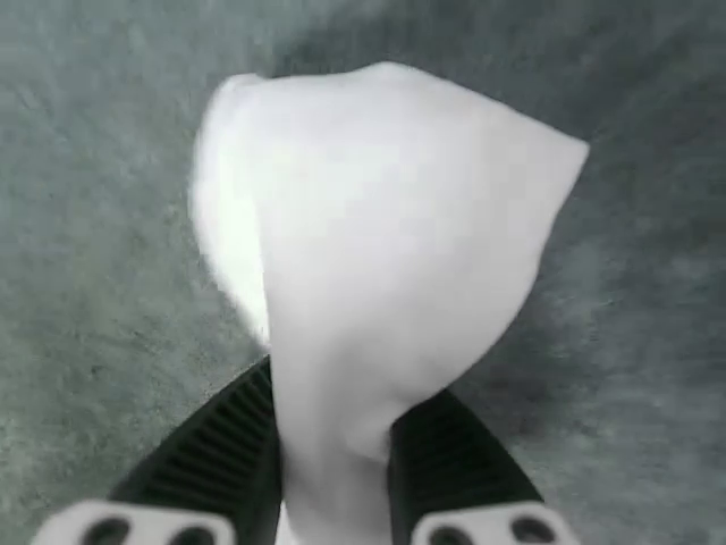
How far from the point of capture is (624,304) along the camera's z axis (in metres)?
0.18

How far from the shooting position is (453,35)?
0.617 ft

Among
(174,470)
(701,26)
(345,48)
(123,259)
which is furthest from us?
(123,259)

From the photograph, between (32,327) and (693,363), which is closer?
(693,363)

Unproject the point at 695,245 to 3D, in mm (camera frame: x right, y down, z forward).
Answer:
(110, -9, 176)

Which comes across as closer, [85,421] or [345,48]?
[345,48]

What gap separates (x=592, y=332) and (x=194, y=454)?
15.0 cm

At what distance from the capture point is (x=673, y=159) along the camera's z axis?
0.17 meters

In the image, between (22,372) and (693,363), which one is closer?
(693,363)

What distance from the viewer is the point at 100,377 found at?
0.25 metres

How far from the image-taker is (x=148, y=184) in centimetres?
22.9

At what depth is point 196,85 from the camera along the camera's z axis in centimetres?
21.6

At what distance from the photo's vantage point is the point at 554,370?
0.635 ft

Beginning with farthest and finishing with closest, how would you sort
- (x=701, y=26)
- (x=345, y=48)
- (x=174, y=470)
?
(x=345, y=48)
(x=701, y=26)
(x=174, y=470)

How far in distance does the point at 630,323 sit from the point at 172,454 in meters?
0.16

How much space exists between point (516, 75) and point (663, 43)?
0.05 metres

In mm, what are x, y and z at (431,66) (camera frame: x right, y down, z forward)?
(21, -77, 192)

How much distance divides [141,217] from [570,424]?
20.1cm

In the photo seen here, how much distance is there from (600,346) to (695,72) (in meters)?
0.10

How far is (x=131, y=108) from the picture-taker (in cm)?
22.6

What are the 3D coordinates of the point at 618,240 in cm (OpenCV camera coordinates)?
(8.7, -1.2, 18.3)

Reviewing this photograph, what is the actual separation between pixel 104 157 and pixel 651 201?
8.92 inches

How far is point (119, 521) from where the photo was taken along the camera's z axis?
0.07 meters
